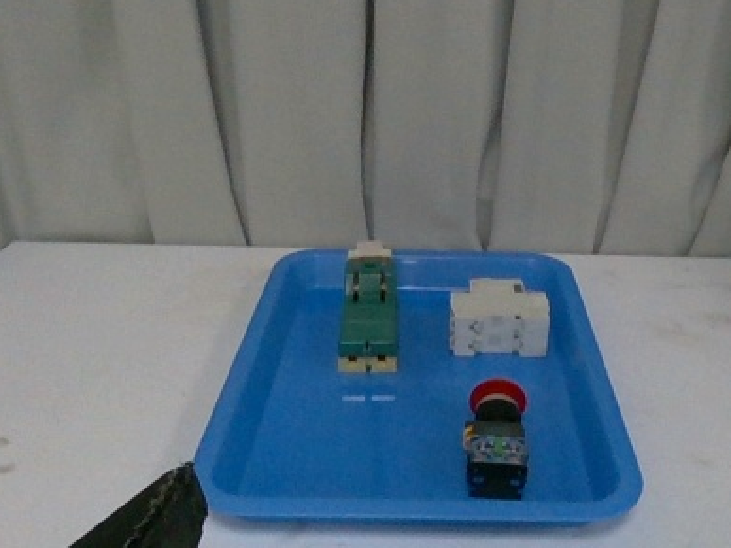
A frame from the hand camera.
**Question:** Could you work out how far sideways the hand needs to shift to line up with the button at pixel <497, 441>?
**Answer:** 1.4 inches right

**Question:** Could you work out how far sideways the hand needs to shift to line up with the glossy blue tray at pixel <267, 441>?
**Answer:** 4.6 inches left

**Question:** how far ahead of the gripper tips is the button at pixel <497, 441> along its axis
**Answer:** 11.2 inches

